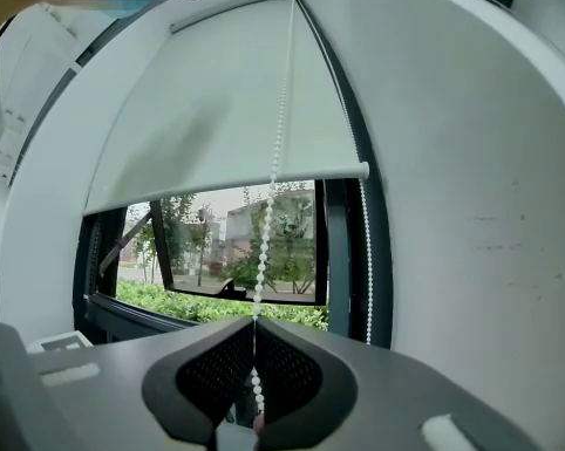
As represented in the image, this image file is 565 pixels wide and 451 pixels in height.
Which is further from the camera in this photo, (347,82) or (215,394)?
(347,82)

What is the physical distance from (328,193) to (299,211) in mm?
280

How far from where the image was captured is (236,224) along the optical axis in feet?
1.985

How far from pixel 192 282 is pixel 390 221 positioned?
2.285 feet

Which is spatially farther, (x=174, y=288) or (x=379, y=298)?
(x=174, y=288)

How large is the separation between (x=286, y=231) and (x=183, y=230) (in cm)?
40.4

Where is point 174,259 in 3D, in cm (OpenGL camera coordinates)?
(-44.7, -14.0, -64.2)

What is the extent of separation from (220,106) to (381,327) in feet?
1.556

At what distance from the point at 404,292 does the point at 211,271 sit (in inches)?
24.20

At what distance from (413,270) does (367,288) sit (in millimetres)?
76

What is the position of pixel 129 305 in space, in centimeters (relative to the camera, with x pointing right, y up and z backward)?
(-36.7, -19.4, -31.2)

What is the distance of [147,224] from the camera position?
1.990ft

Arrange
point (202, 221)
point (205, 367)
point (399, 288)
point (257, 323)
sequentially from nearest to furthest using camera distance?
1. point (205, 367)
2. point (257, 323)
3. point (399, 288)
4. point (202, 221)

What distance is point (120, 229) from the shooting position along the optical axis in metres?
0.487

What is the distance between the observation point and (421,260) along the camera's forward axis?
0.158 metres

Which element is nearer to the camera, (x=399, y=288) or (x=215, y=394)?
(x=215, y=394)

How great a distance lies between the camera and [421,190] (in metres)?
0.156

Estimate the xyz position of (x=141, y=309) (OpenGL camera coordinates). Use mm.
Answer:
(-321, -196, -306)

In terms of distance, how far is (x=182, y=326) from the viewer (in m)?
0.280

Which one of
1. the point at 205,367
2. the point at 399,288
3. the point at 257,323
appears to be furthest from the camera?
the point at 399,288

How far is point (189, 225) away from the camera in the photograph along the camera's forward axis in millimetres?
626

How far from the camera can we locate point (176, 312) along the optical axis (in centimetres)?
73.6

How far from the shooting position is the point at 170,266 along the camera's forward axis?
64.6cm
